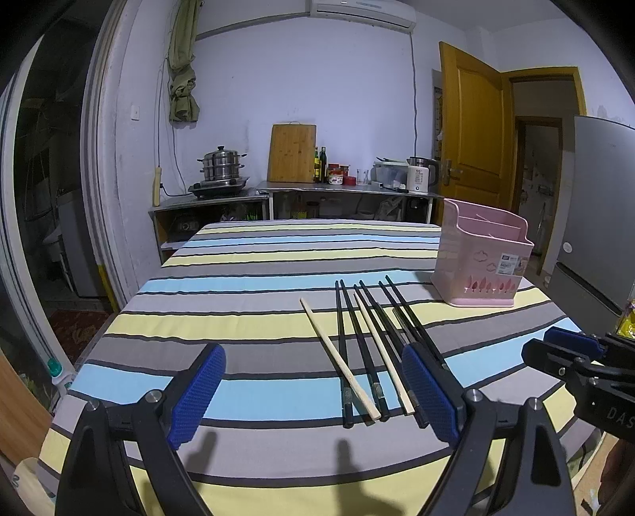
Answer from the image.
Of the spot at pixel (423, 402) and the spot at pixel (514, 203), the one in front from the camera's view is the spot at pixel (423, 402).
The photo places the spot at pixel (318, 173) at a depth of 5.3 ft.
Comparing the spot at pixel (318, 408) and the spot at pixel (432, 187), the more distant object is the spot at pixel (432, 187).
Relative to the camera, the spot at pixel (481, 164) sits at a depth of 4.5 ft.
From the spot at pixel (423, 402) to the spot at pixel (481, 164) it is 6.5 ft.
